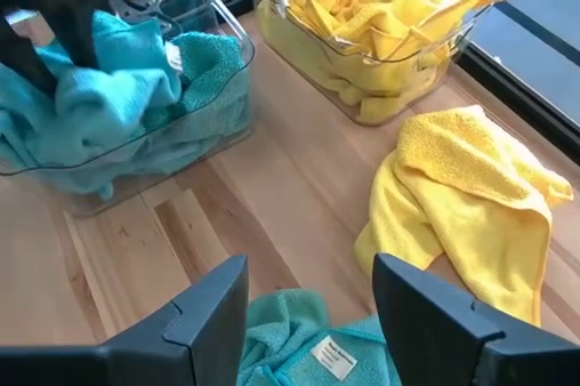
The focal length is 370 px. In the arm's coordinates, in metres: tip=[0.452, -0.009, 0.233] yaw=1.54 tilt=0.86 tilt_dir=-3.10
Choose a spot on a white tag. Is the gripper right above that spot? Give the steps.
White tag: at (338, 361)
Where the gripper would land: (319, 355)
Error right in the image ≈ 0.015 m
Error up in the image ≈ -0.005 m
Image right, in the arm's axes = (cos(yaw), sin(yaw)) = (cos(1.54), sin(1.54)) = (0.031, 1.000)
Image up, in the arm's axes = (-sin(yaw), cos(yaw)) = (-1.000, 0.031)
Move = error right · image right + error up · image up = 0.015 · (0.031, 1.000) + (-0.005) · (-1.000, 0.031) = (0.005, 0.015) m
Target = tip + move = (0.452, -0.009) + (0.005, 0.015) = (0.457, 0.006) m
Distance to move = √(0.005² + 0.015²) = 0.016 m
Lined up (within 0.02 m)? 0.016 < 0.02, so yes
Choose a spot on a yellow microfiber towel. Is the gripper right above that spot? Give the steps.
Yellow microfiber towel: at (465, 194)
Where the gripper would land: (319, 355)
Error right in the image ≈ 0.149 m
Error up in the image ≈ 0.145 m
Image right, in the arm's axes = (cos(yaw), sin(yaw)) = (cos(1.54), sin(1.54)) = (0.031, 1.000)
Image up, in the arm's axes = (-sin(yaw), cos(yaw)) = (-1.000, 0.031)
Move = error right · image right + error up · image up = 0.149 · (0.031, 1.000) + 0.145 · (-1.000, 0.031) = (-0.140, 0.153) m
Target = tip + move = (0.452, -0.009) + (-0.140, 0.153) = (0.312, 0.144) m
Distance to move = √((-0.140)² + 0.153²) = 0.207 m
Lined up (within 0.02 m)? 0.207 ≥ 0.02, so no
